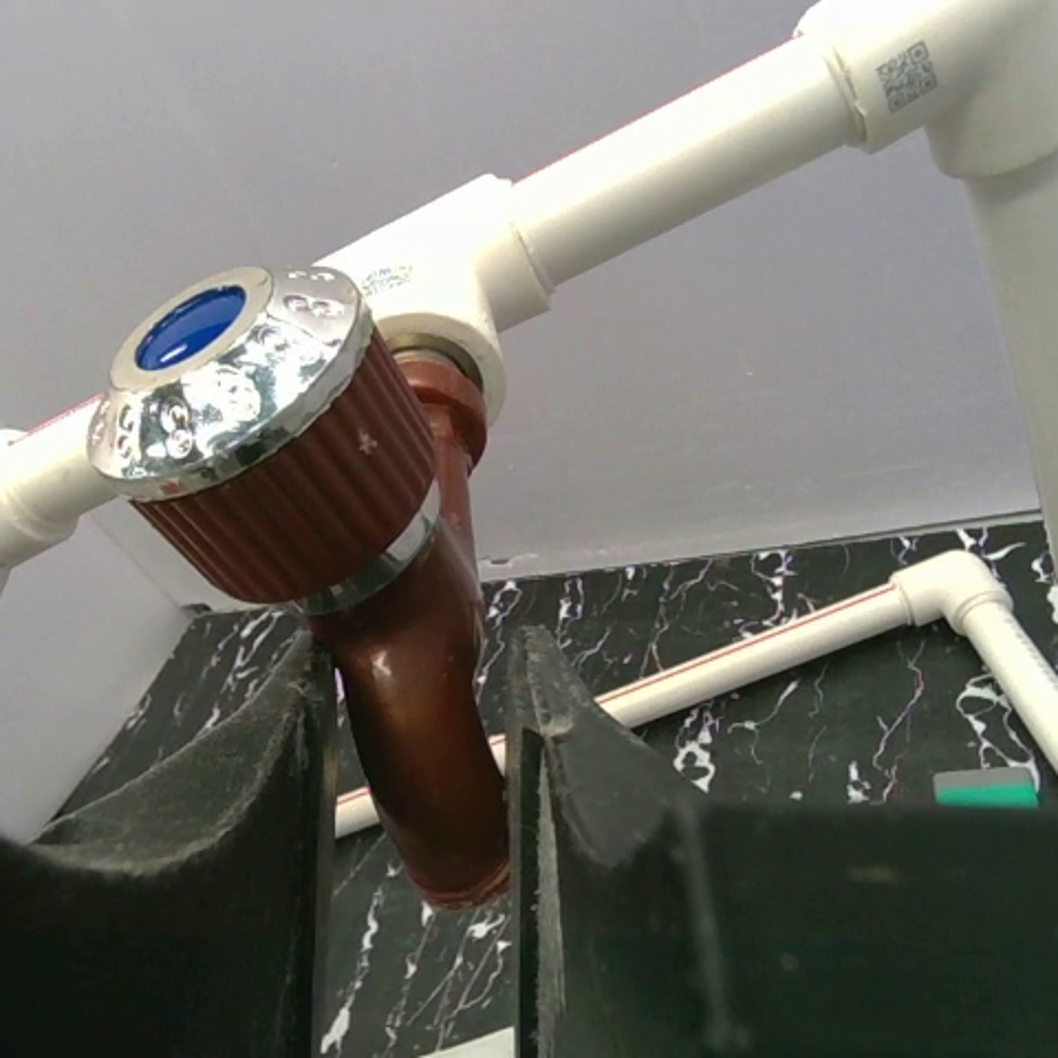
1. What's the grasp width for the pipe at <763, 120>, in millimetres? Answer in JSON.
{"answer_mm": 25}
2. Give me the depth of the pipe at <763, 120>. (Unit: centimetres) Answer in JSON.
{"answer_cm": 20.4}
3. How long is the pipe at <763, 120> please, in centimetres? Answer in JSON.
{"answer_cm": 7.3}
